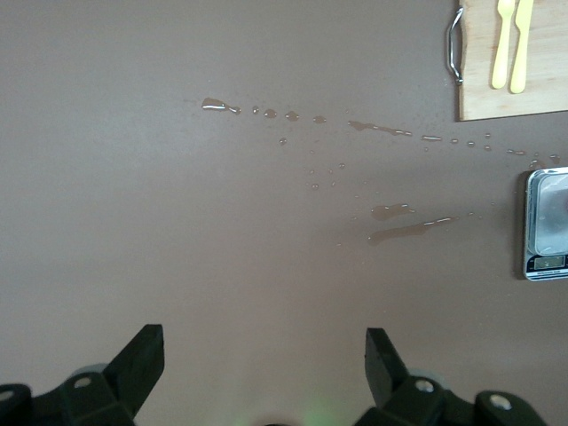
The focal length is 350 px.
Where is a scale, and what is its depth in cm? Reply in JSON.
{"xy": [547, 184], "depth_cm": 57.1}
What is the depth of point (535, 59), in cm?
55.0
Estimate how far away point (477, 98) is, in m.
0.561
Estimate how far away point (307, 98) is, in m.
0.571
